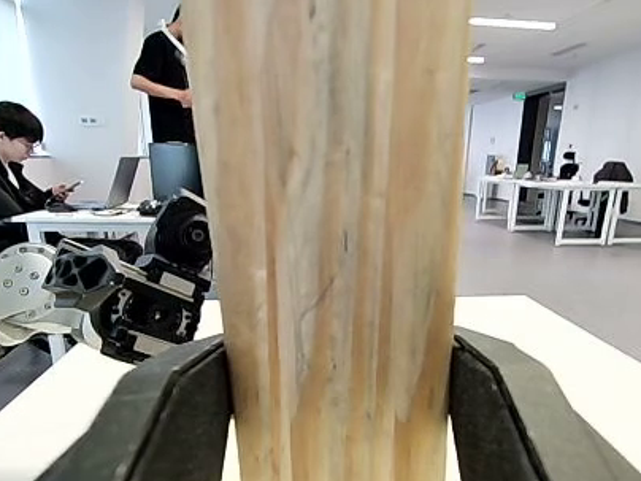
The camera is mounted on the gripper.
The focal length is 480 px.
As seen in the photo, which lies farther from the camera: the spot at pixel (261, 89) or the spot at pixel (576, 473)?
Answer: the spot at pixel (261, 89)
Which is the more faraway one, the spot at pixel (143, 440) or the spot at pixel (314, 7)?
Answer: the spot at pixel (314, 7)
Estimate the distance from the camera to the spot at pixel (245, 73).
Answer: approx. 8.8 centimeters
Give the depth of the spot at pixel (300, 327) relative to the camera.
Answer: approx. 8.7 centimeters
the depth at the spot at pixel (516, 378)?
Answer: approx. 7.1 centimeters
